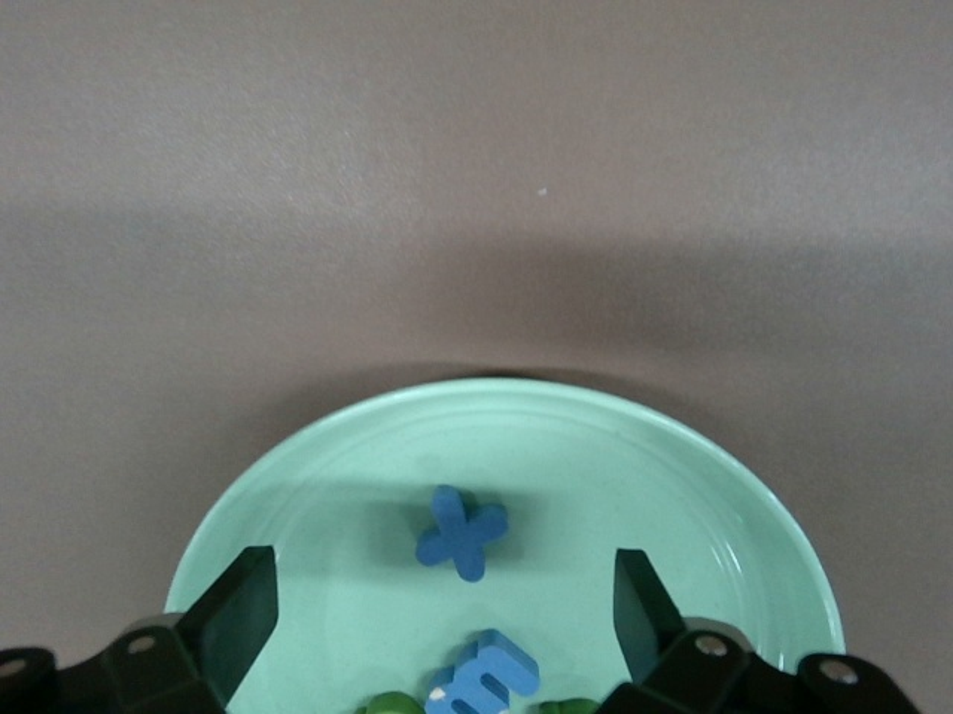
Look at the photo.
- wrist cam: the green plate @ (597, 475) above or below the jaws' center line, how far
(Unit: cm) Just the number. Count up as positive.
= 3
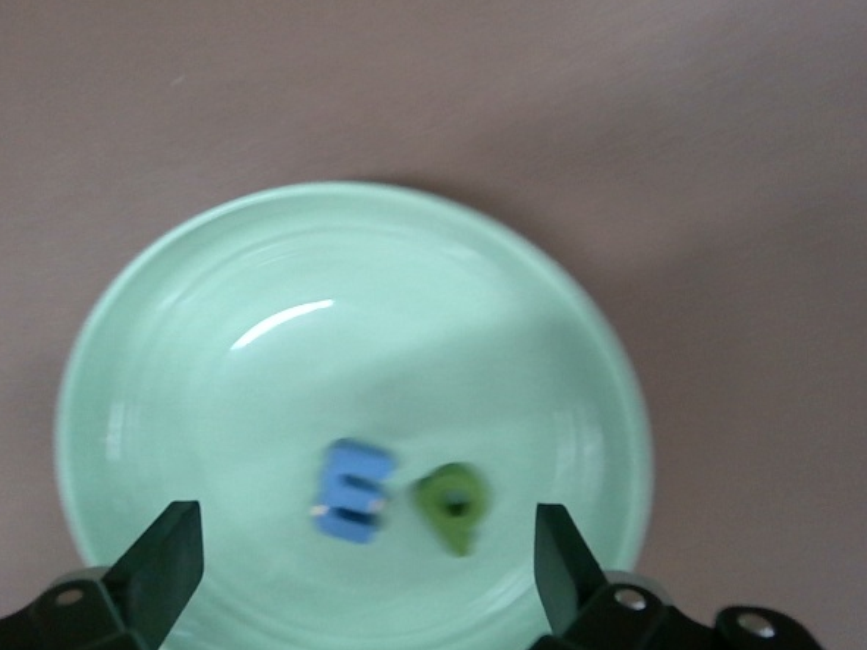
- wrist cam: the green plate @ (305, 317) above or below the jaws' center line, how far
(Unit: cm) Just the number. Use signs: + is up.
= 6
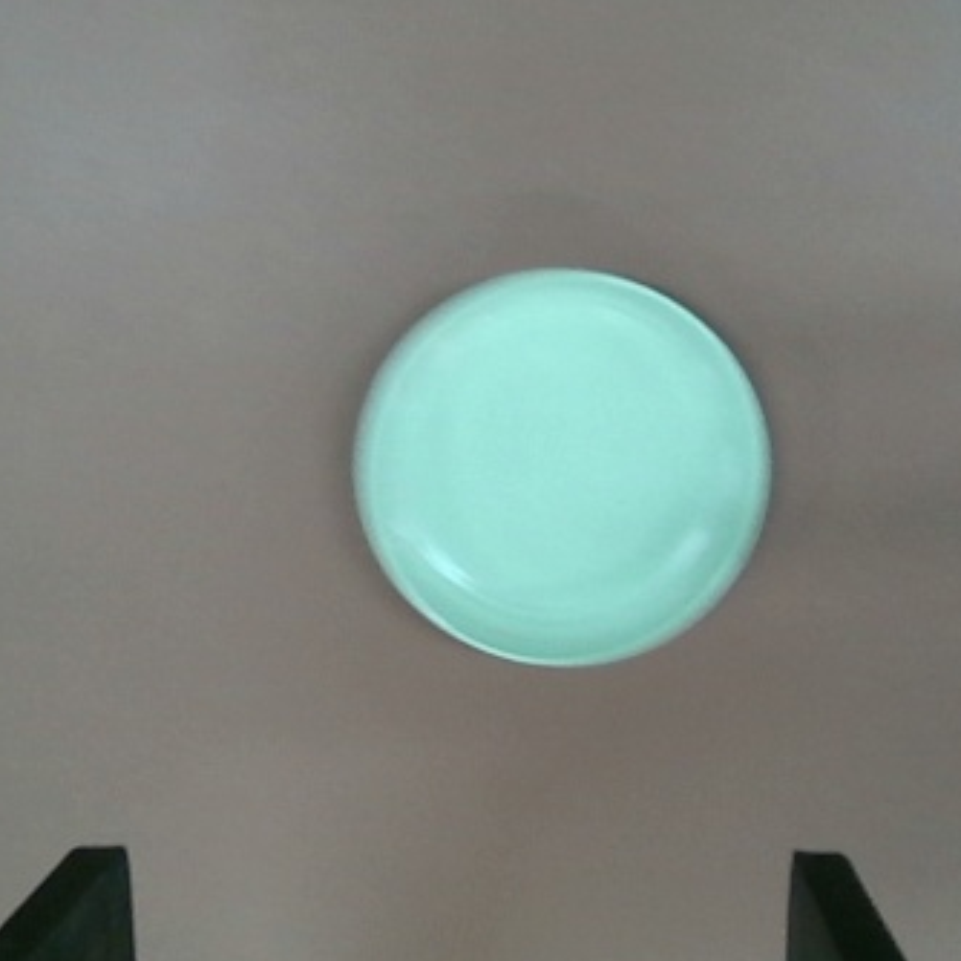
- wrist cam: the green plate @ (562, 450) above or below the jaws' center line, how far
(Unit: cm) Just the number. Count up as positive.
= 5
